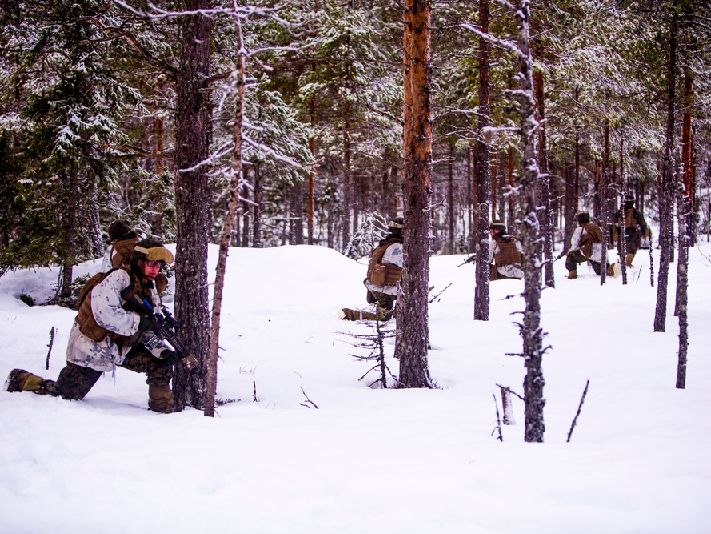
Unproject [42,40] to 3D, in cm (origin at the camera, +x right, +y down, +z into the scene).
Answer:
(-460, -333, 754)

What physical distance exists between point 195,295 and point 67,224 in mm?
7313

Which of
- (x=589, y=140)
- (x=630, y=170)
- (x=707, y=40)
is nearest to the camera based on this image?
(x=707, y=40)

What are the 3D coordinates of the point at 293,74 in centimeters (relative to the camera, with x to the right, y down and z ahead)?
(-260, -812, 2149)

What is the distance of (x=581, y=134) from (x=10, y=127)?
15253 millimetres

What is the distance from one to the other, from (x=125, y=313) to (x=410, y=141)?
379 cm

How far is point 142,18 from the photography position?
198 inches

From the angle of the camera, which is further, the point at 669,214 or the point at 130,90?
the point at 130,90

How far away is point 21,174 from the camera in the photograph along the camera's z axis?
12.1m

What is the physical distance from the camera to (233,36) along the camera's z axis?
10.4m

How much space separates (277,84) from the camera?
20.8m

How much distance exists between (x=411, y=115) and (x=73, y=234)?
8522mm

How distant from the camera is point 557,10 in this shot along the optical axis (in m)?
10.4

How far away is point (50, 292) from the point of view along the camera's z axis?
11.5 metres

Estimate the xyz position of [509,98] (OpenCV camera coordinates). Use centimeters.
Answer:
(420, -458, 1367)

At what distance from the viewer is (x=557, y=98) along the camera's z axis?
16.0 meters

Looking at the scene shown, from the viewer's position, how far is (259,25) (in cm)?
1061

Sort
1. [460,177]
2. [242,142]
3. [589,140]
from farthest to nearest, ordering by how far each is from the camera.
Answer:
1. [460,177]
2. [589,140]
3. [242,142]

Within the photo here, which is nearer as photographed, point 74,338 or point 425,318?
point 74,338

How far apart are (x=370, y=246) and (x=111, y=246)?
18.7m

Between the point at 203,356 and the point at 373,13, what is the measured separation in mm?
20301

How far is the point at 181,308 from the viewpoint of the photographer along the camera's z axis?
548cm

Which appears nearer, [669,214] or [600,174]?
[669,214]
